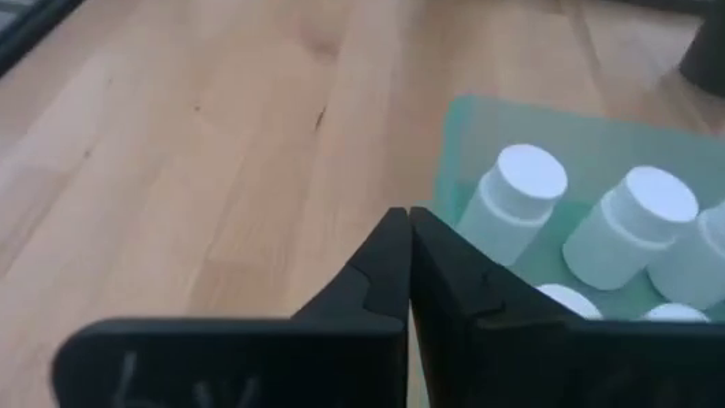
[request] The round cap at column 525, row 188: how wide in mm?
[reply] 33
[request] i need the depth for the round cap at column 525, row 188
Answer in mm.
[reply] 213
[request] Length of the bottle at column 632, row 225 (longest side) in mm?
[reply] 76
